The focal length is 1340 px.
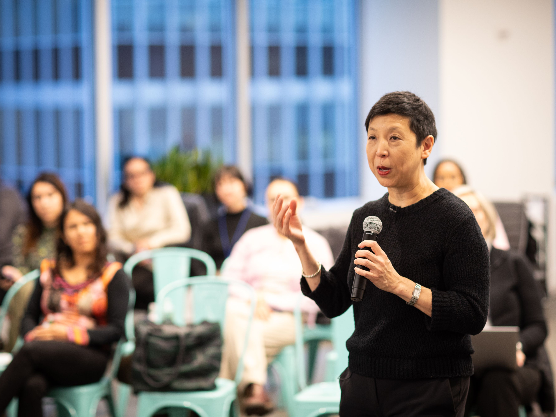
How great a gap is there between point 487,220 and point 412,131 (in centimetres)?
240

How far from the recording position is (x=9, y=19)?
10858 mm

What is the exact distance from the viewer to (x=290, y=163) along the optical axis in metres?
12.5

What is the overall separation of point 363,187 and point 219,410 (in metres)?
7.77

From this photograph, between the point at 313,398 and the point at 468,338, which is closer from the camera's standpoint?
the point at 468,338

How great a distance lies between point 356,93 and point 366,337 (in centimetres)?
1006

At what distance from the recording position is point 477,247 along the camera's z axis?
8.85 ft

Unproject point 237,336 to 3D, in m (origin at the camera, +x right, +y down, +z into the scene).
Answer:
(-0.19, 0.60, 6.32)

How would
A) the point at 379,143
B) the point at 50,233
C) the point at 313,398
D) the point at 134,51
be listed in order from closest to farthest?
the point at 379,143 < the point at 313,398 < the point at 50,233 < the point at 134,51

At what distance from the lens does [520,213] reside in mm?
8977

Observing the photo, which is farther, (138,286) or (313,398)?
(138,286)

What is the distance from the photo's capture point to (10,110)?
11020 mm

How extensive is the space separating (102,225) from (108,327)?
0.66 metres

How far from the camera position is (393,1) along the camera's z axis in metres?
11.6

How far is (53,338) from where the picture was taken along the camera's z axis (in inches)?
223

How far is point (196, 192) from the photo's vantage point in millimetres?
10339

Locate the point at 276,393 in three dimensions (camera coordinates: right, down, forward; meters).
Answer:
(-0.01, 1.06, 7.67)

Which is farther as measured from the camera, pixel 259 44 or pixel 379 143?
pixel 259 44

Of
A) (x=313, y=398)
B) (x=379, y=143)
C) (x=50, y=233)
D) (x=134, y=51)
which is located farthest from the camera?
(x=134, y=51)

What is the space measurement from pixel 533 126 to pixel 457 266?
9.56 meters

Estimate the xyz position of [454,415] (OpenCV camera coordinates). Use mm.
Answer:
(374, 439, 2831)

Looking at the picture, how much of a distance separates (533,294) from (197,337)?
1353 millimetres

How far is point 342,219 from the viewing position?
11989 millimetres
